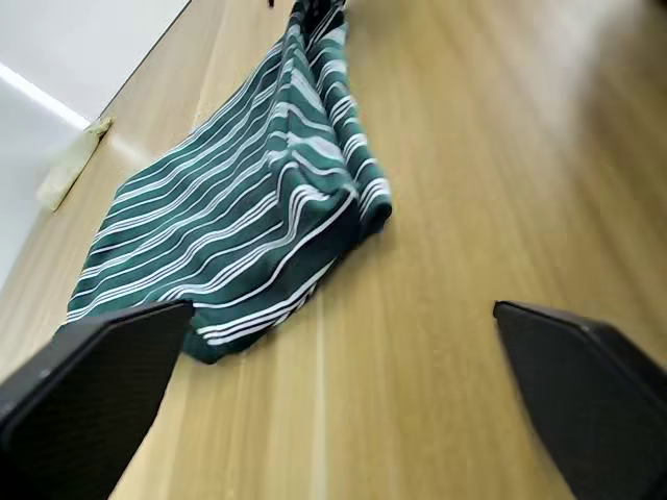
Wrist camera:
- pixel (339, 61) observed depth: 8.1 inches.
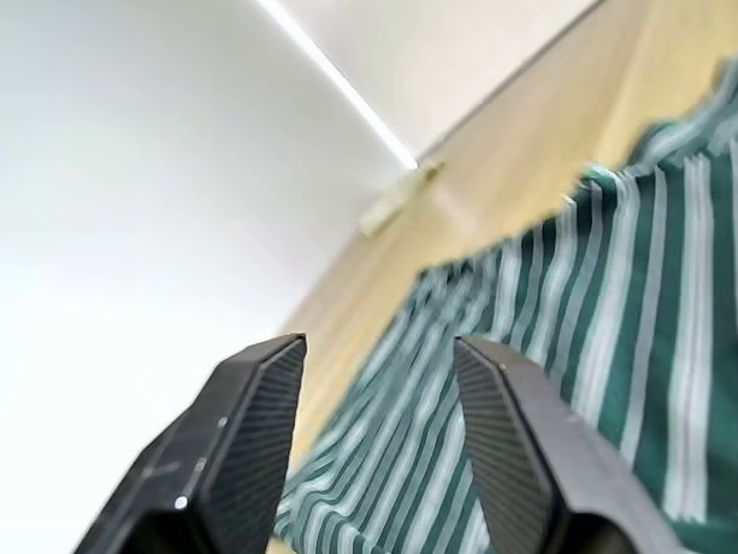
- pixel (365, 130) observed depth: 37.7 inches.
